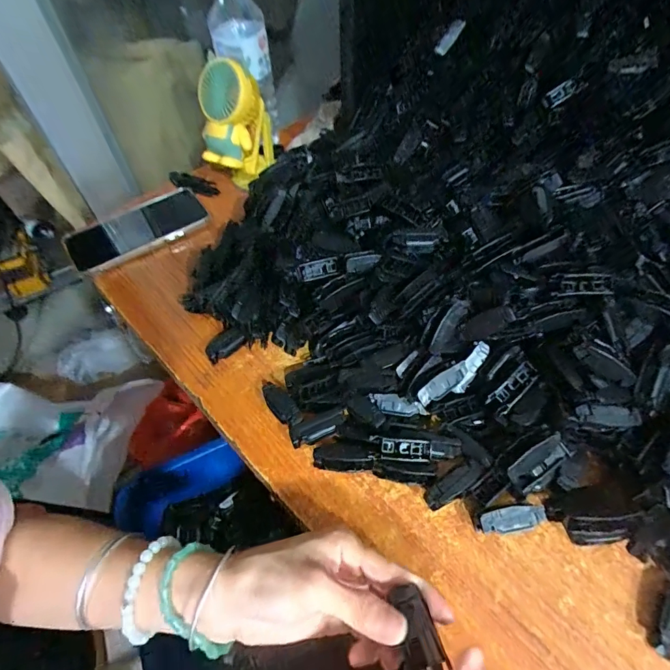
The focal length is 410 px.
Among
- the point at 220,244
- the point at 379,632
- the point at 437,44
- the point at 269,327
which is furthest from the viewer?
the point at 437,44

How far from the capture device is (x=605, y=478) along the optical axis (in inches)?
12.07

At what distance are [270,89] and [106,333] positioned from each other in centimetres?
79.5

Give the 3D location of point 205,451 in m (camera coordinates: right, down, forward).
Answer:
(-0.204, 0.184, 0.649)

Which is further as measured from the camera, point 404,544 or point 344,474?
point 344,474

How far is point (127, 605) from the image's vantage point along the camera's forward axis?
10.13 inches

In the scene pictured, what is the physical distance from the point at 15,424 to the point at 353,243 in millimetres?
1020

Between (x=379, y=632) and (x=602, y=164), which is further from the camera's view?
(x=602, y=164)

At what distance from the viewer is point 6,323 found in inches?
51.60

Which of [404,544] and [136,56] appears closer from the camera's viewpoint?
[404,544]

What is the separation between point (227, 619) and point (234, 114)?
0.478m

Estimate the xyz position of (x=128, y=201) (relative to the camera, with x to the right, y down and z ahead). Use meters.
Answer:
(-0.281, -0.182, 0.560)

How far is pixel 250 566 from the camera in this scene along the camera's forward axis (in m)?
0.243

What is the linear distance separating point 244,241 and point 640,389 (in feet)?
1.235

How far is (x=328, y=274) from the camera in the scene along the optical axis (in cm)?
37.9

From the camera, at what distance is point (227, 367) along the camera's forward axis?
0.398 m

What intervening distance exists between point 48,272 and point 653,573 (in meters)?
1.394

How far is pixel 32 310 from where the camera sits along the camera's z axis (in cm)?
121.3

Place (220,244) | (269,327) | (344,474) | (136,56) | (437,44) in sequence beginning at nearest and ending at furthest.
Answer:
(344,474) → (269,327) → (220,244) → (437,44) → (136,56)

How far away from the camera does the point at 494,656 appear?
262 millimetres

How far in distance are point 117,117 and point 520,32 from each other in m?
0.879

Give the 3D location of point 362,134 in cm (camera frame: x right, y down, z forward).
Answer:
(3.2, -23.2, 47.5)

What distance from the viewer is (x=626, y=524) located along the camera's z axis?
0.282m
